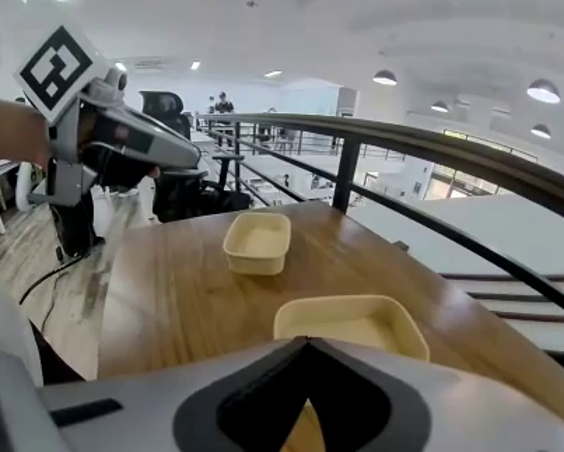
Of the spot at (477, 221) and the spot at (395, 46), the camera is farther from the spot at (395, 46).
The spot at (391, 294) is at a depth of 13.1 in.
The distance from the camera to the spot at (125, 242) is 16.8 in.
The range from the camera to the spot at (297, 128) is 38.9 in.
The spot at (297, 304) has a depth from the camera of 10.3 in.
